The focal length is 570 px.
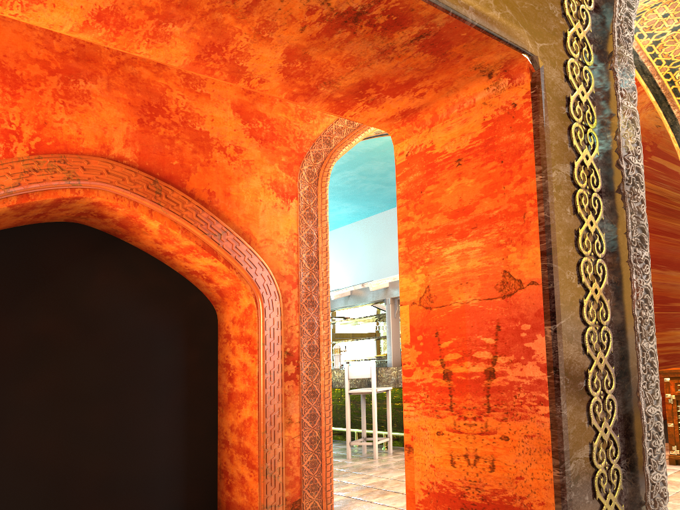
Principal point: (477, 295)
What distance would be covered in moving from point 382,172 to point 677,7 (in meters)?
5.46

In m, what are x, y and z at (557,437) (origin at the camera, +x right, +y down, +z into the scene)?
(0.37, 0.64, 2.53)

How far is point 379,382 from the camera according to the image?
349 inches

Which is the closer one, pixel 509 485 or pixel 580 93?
pixel 509 485

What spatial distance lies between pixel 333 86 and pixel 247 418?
3189 millimetres

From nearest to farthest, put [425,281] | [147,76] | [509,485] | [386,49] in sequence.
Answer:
[386,49] → [509,485] → [425,281] → [147,76]

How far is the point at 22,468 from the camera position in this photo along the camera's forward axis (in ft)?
14.0

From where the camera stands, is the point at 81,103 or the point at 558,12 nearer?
the point at 558,12

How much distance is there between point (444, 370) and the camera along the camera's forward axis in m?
3.05

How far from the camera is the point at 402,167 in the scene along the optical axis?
339cm

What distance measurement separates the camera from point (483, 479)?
2820mm

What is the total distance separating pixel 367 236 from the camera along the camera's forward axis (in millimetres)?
12185

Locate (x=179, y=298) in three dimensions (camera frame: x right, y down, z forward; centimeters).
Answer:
(-272, 3, 519)

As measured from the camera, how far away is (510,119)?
2.80 m

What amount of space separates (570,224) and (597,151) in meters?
0.50

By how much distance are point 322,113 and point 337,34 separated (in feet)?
11.0

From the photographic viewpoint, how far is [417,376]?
3211 millimetres

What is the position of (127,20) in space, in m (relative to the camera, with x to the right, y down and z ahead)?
(-1.38, -1.08, 2.21)

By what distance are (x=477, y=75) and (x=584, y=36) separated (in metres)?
0.65

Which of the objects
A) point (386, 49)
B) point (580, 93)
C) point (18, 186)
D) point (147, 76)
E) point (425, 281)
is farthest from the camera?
point (147, 76)

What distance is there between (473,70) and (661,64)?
376 centimetres

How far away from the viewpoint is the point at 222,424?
5.25 meters

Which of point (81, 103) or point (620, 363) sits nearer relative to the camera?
point (620, 363)
